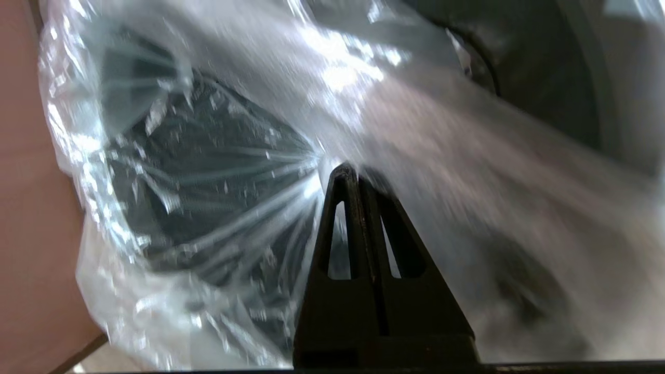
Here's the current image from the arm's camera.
> Need depth of pixel (22, 196) from the camera. In centimeters, please. Format: JSON
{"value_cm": 52.8}
> Need depth of pixel (25, 84) from the camera. In centimeters, please. Format: JSON
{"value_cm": 50.8}
> Need depth of pixel (24, 254) from the camera. In centimeters, please. Format: JSON
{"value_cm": 54.5}
> Need depth of pixel (32, 19) from the camera. In centimeters, please. Format: JSON
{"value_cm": 50.0}
> Need depth of pixel (78, 319) from the camera. In centimeters, please. Format: JSON
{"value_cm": 64.5}
